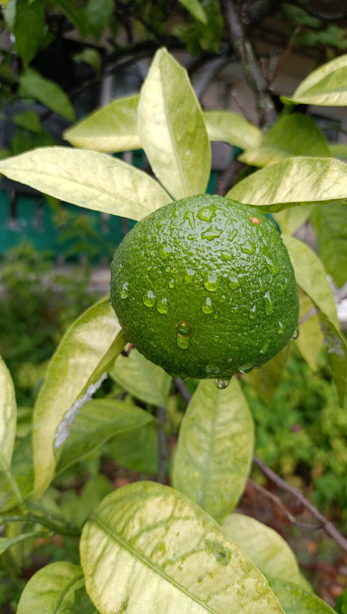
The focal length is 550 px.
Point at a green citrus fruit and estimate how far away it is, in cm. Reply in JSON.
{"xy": [205, 288], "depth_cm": 15.9}
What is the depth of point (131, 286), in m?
0.168
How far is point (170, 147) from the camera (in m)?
0.198
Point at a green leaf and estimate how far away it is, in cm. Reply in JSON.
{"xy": [69, 381], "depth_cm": 18.5}
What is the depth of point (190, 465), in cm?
21.7
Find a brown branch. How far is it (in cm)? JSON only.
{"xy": [281, 506], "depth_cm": 24.8}
